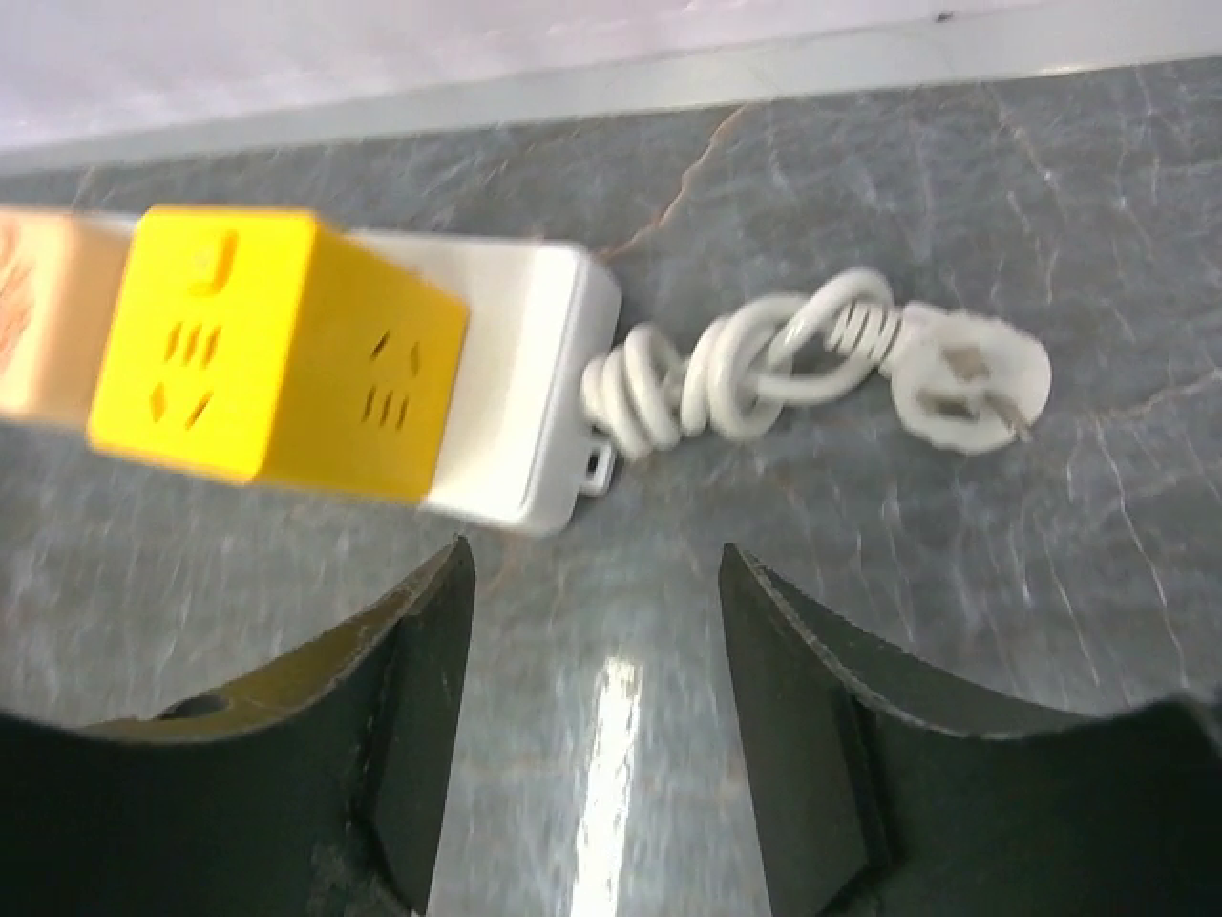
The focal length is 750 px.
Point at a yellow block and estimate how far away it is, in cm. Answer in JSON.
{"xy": [277, 354], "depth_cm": 15.5}
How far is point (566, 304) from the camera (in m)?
0.200
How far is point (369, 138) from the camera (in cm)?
28.3
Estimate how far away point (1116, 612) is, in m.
0.169
